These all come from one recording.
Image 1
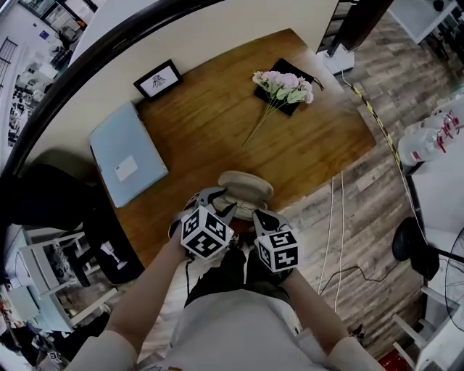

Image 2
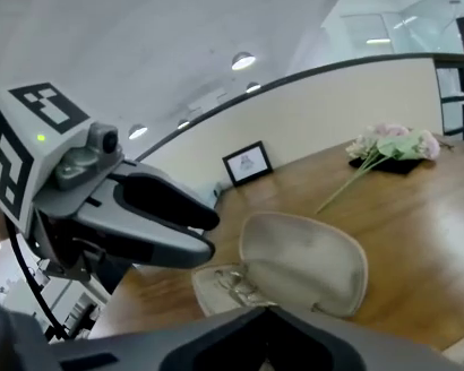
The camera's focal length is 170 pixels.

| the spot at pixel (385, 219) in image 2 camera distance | 165 mm |
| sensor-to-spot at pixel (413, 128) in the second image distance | 444 mm |
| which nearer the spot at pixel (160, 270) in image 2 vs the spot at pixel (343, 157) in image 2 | The spot at pixel (160, 270) in image 2 |
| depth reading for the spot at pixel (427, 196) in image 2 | 150 mm |
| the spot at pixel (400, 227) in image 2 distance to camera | 141 mm |
